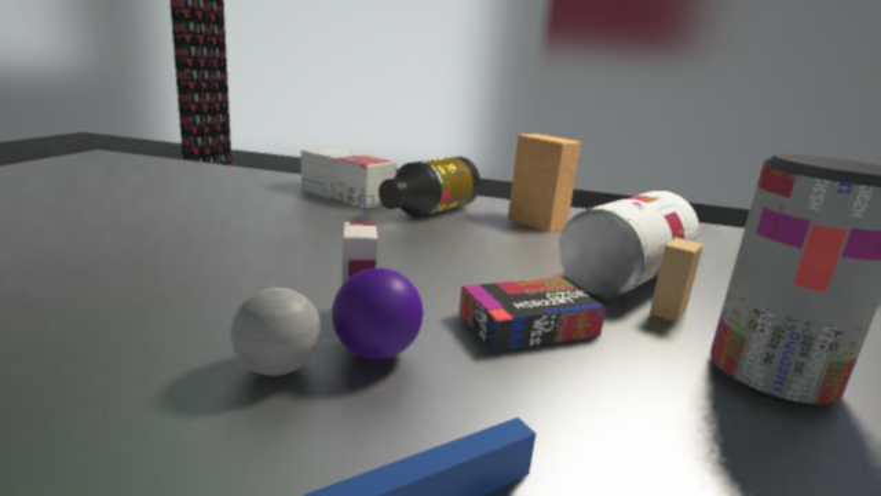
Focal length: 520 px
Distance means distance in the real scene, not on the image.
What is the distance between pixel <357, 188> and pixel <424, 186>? 8.5 centimeters
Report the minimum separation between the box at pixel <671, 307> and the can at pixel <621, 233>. 0.7 centimeters
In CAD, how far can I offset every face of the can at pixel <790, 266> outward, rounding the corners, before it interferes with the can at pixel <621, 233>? 5.9 centimeters
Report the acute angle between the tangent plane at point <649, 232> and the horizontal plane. 51 deg
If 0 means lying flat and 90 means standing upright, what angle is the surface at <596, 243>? 90 deg
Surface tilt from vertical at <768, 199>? 0 deg
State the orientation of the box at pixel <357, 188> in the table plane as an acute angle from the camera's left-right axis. 37 deg
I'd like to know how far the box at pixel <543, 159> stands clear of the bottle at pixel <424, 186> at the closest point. 4.1 centimeters
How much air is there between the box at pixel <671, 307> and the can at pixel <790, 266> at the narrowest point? 3.3 centimeters
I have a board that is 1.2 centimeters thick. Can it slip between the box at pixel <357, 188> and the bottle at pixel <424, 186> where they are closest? yes
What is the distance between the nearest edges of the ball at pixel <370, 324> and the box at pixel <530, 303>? 4.0 centimeters
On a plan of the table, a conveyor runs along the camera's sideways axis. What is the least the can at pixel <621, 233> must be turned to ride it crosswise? 42 deg
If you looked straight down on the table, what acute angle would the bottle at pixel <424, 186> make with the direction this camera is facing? 37 deg
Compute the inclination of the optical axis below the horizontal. 19 deg
